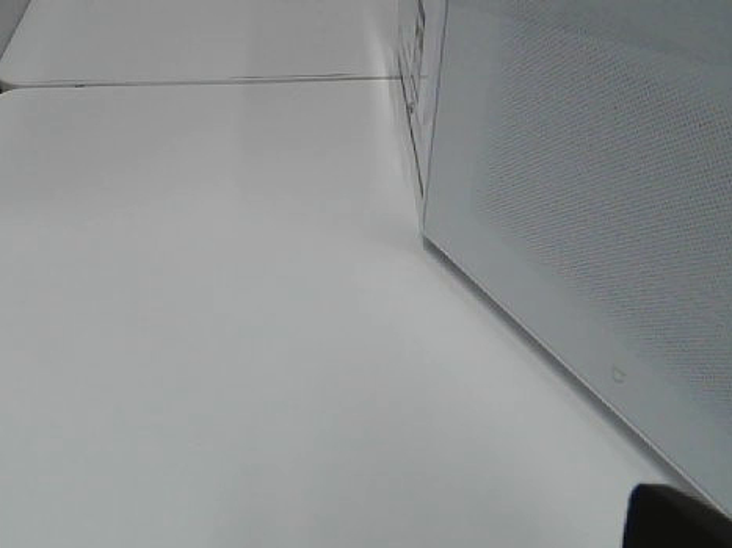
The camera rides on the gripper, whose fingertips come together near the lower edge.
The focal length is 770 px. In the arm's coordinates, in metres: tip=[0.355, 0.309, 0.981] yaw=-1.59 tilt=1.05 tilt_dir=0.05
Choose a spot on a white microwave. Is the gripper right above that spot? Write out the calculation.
White microwave: pixel (615, 149)
Where the gripper would land: below the image
Offset right in the image ≈ 0.120 m
Offset up in the image ≈ 0.220 m
Image right, in the arm's axes = (cos(yaw), sin(yaw)) = (cos(-1.59), sin(-1.59)) = (-0.019, -1.000)
Image up, in the arm's axes = (-sin(yaw), cos(yaw)) = (1.000, -0.019)
Move = offset right * image right + offset up * image up = 0.120 * (-0.019, -1.000) + 0.220 * (1.000, -0.019) = (0.218, -0.124) m
Target = tip + move = (0.355, 0.309) + (0.218, -0.124) = (0.573, 0.185) m
Distance to move = sqrt(0.218^2 + (-0.124)^2) = 0.251 m
Lined up (within 0.02 m)? 0.251 >= 0.02, so no
